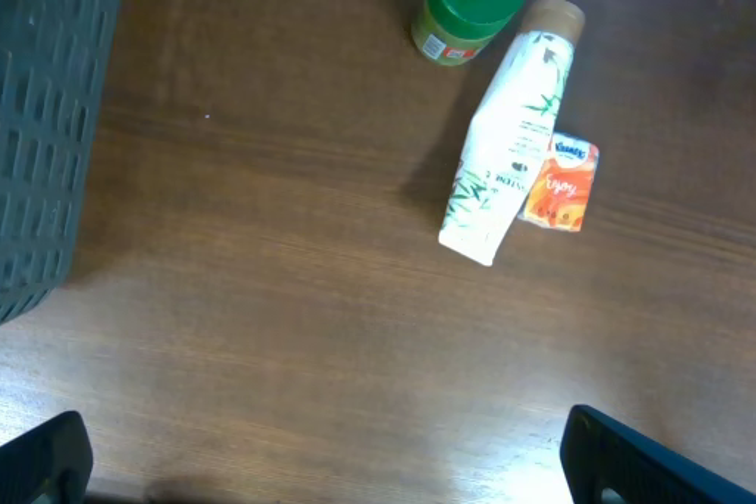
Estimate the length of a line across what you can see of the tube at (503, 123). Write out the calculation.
Actual span ≈ 6.3 cm
Opposite edges: (476, 113), (549, 142)
Apparent span = √((549 - 476)² + (142 - 113)²) = 79 px
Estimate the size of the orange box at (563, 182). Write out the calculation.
Actual span ≈ 7.8 cm
Opposite edges: (548, 227), (579, 139)
Apparent span = √((579 - 548)² + (227 - 139)²) = 93 px
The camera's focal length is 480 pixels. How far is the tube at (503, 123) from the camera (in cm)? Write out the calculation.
Depth = focal length · actual span / apparent span = 480 · 6.3 / 79 = 38.3 cm
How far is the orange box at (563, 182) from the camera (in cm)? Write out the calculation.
Depth = focal length · actual span / apparent span = 480 · 7.8 / 93 = 40.3 cm
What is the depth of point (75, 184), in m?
0.386
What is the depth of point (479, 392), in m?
0.432
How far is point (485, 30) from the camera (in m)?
0.339
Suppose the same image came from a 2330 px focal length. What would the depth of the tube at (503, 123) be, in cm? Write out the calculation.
Depth = focal length · actual span / apparent span = 2330 · 6.3 / 79 = 185.8 cm
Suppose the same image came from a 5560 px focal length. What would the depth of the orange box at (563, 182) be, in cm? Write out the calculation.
Depth = focal length · actual span / apparent span = 5560 · 7.8 / 93 = 466.3 cm
